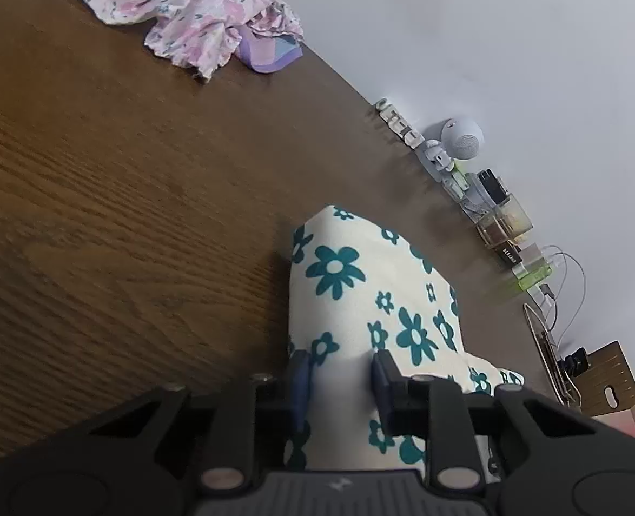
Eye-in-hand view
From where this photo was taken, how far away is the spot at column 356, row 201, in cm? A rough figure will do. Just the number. 37
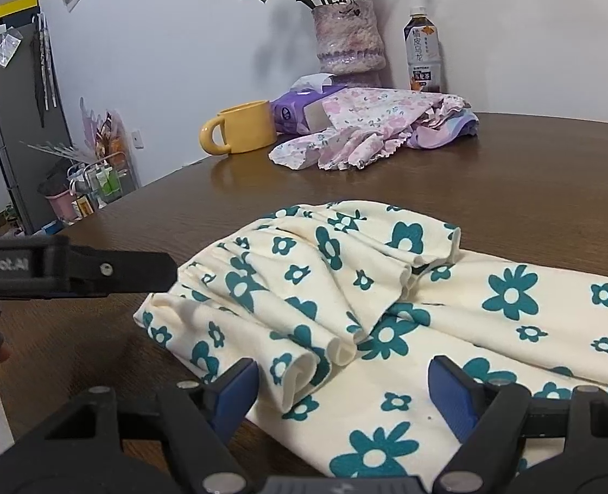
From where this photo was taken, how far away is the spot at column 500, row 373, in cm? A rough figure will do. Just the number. 14
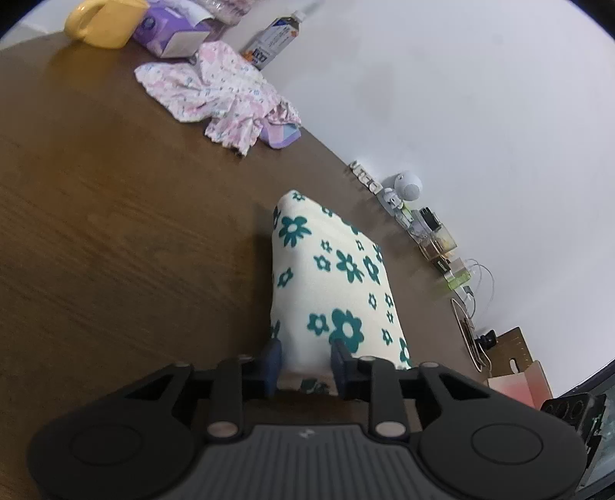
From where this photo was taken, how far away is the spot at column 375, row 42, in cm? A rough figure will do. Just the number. 50
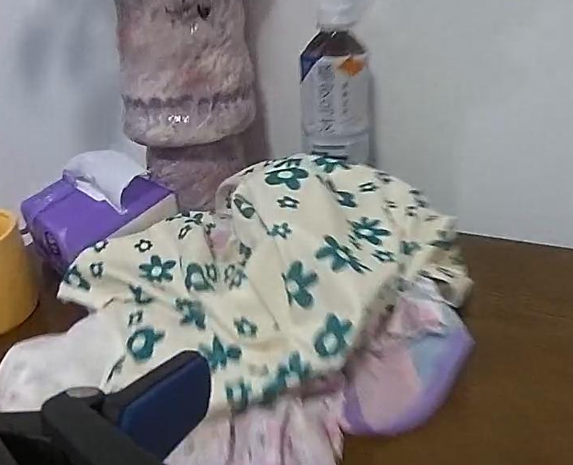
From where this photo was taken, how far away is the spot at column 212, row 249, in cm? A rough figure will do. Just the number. 43
